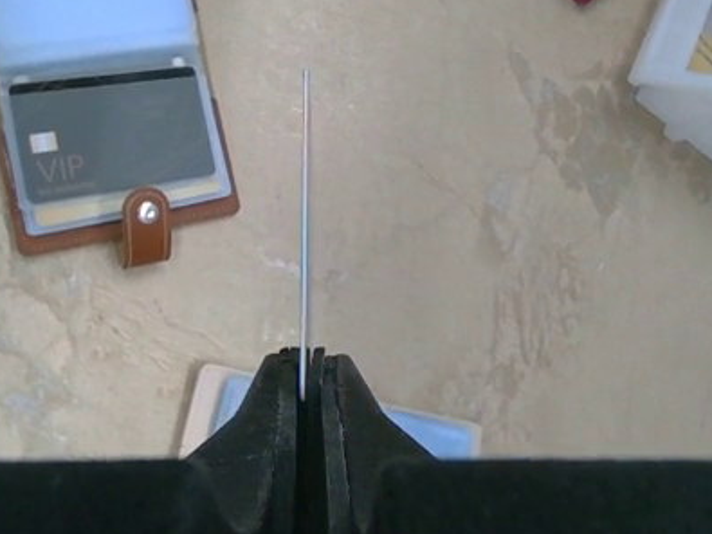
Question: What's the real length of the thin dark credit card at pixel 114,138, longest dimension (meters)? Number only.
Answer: 0.085

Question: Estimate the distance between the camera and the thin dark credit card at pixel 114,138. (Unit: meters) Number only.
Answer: 0.357

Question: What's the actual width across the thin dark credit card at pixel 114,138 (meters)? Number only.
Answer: 0.054

